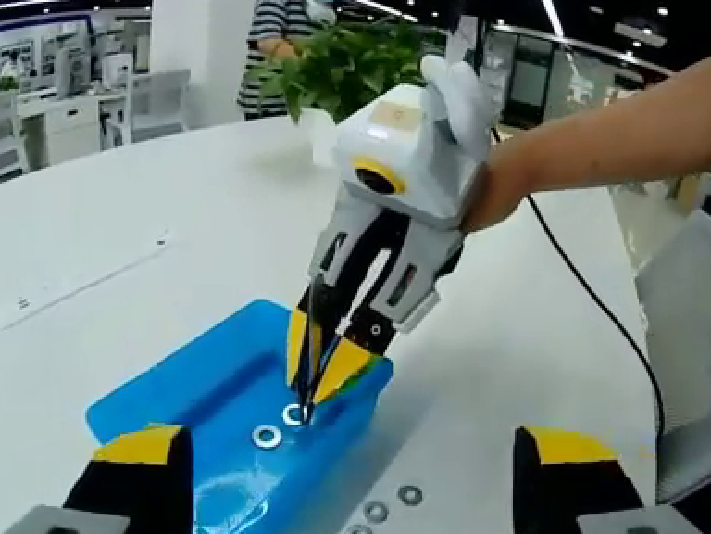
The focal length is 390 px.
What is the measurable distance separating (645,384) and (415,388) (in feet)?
0.83

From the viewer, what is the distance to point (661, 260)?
18.88 inches

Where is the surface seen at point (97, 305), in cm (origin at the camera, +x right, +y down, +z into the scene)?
(-26.5, 4.1, 33.8)

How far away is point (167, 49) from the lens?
9.274ft

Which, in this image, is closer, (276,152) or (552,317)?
(552,317)

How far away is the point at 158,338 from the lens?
0.32 meters

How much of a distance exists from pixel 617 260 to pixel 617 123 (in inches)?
18.59

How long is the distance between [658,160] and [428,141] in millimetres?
173

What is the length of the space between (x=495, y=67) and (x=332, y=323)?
6.36 metres

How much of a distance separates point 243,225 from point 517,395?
0.41 m

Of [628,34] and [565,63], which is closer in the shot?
[628,34]

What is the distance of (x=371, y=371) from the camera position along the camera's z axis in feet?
0.79

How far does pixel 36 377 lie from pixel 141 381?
0.471 ft

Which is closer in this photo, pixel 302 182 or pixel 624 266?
pixel 624 266

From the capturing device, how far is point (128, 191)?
23.98 inches

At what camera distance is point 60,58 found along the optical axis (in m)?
2.07

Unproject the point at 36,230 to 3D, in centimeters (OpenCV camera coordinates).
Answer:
(-48.9, -5.1, 45.0)

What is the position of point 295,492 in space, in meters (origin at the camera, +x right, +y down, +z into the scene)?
(-0.032, 0.123, 0.186)

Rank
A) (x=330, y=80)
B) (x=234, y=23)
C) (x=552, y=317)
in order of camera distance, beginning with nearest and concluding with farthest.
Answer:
(x=552, y=317), (x=330, y=80), (x=234, y=23)

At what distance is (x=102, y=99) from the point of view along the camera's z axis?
78.12 inches

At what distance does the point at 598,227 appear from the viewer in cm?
70.6

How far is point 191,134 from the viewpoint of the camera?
1033 millimetres

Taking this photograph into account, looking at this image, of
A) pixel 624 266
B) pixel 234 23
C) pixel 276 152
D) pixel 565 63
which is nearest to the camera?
pixel 624 266
